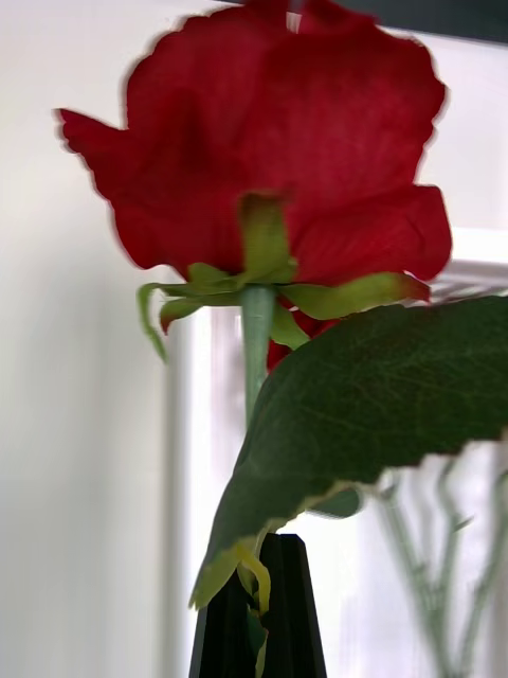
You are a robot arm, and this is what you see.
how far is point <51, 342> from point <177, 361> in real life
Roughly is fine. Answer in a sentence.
Taking depth into account, point <177, 361> and point <51, 342> are 3 inches apart.
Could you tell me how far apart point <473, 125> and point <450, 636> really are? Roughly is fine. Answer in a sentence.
The real-world distance between point <473, 125> and point <450, 636> is approximately 16 inches.
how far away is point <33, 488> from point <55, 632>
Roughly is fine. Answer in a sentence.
From point <55, 632> to point <33, 488> it is 4 inches.
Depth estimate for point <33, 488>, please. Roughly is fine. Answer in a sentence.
Point <33, 488> is at a depth of 10 inches.
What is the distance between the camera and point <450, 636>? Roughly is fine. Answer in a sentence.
From the look of it, point <450, 636> is 13 inches from the camera.
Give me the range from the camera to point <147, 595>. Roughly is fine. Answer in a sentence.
Seen from the camera, point <147, 595> lies at a depth of 11 inches.
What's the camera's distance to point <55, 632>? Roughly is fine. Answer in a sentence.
The photo places point <55, 632> at a depth of 10 inches.
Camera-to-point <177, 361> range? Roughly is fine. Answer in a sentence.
Point <177, 361> sits 11 inches from the camera.
